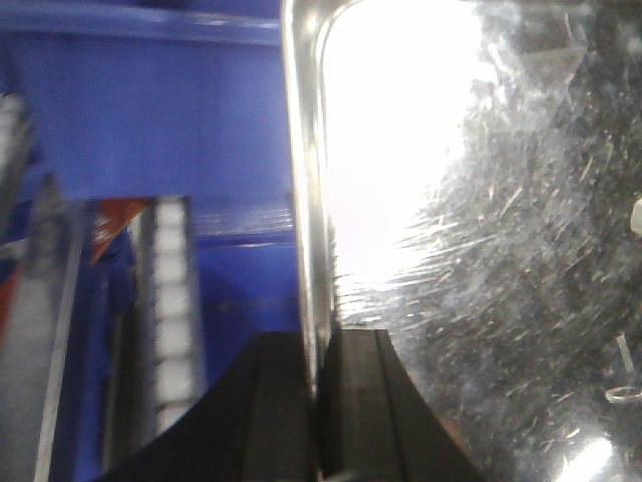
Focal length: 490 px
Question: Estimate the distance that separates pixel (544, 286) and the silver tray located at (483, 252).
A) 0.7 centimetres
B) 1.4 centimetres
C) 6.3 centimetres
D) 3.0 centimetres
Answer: D

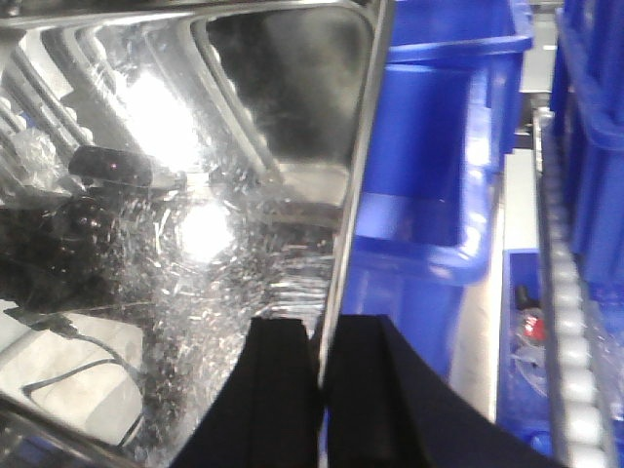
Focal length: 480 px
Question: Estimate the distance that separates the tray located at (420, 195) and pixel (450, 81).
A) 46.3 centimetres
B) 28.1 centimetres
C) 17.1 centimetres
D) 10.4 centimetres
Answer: C

